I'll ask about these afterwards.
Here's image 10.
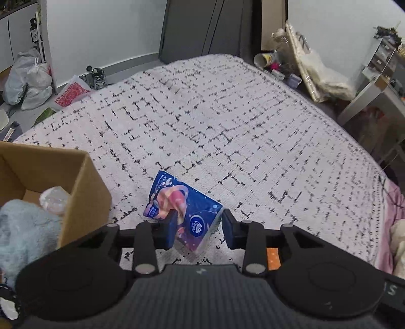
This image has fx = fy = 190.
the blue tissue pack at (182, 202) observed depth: 14.7 centimeters
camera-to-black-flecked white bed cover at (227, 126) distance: 32.2 centimeters
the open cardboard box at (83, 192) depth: 12.6 centimeters
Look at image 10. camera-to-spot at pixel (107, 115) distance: 28.9 centimeters
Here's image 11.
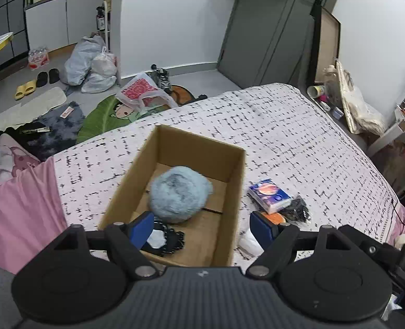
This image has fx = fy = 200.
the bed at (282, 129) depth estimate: 50.1 centimeters
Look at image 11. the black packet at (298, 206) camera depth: 32.4 centimeters
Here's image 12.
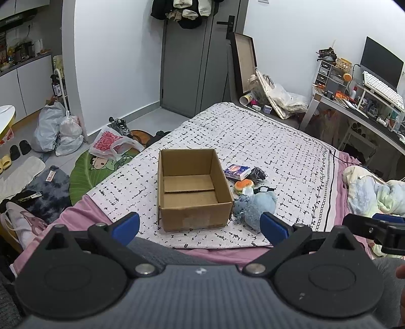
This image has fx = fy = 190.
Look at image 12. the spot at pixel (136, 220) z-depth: 12.6 centimeters
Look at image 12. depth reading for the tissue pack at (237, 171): 55.0 centimeters
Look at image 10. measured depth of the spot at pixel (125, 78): 118.1 centimeters
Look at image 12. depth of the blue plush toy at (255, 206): 41.1 centimeters
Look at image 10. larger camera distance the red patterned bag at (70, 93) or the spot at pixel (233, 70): the red patterned bag at (70, 93)
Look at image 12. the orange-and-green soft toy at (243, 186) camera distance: 51.1 centimeters
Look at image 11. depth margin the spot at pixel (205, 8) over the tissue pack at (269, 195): 77.2 centimeters
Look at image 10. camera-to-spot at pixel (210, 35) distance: 103.7 centimeters
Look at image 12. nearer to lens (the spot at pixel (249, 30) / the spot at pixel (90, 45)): the spot at pixel (90, 45)
